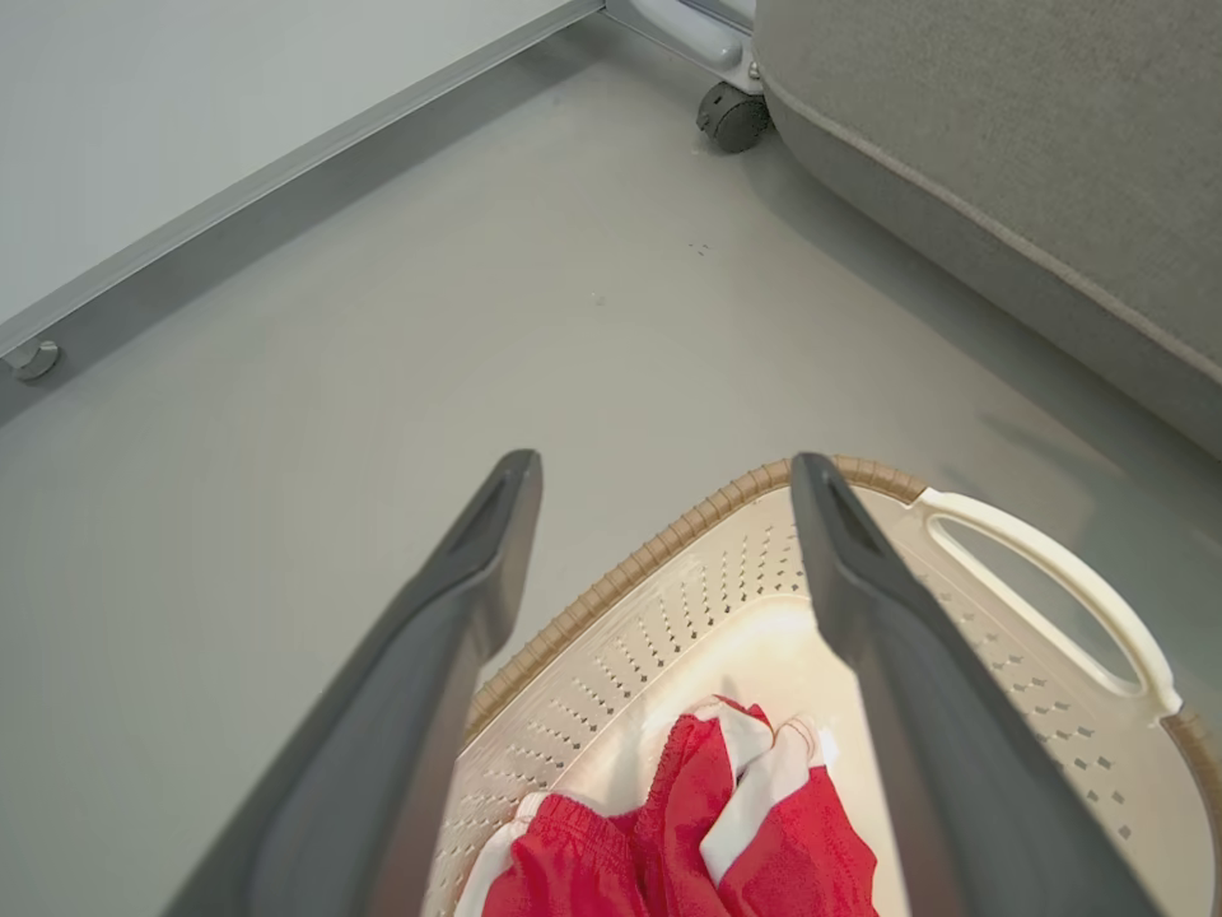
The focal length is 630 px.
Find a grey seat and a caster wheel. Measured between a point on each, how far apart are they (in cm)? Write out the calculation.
Grey seat: pixel (1108, 167), depth: about 29.7 cm
Caster wheel: pixel (732, 115), depth: about 53.2 cm
Difference in the image plane: about 21.0 cm
Depth difference = 53.2 - 29.7 = 23.5 cm
Straight-line distance = sqrt(difference in the image plane^2 + depth difference^2) = sqrt(21.0^2 + 23.5^2) = 31.5 cm
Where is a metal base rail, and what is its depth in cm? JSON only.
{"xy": [144, 254], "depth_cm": 44.9}
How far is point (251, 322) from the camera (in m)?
0.48
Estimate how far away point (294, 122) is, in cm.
46.6
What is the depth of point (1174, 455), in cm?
41.0
